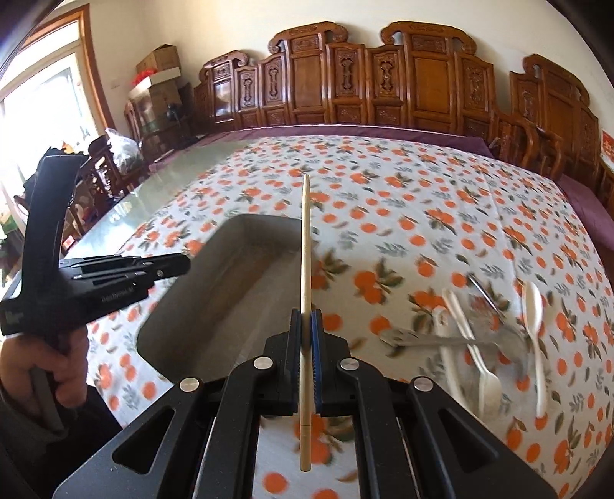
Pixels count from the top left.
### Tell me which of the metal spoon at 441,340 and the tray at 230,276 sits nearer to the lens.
the metal spoon

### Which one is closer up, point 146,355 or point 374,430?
point 374,430

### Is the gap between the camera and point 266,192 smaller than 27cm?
no

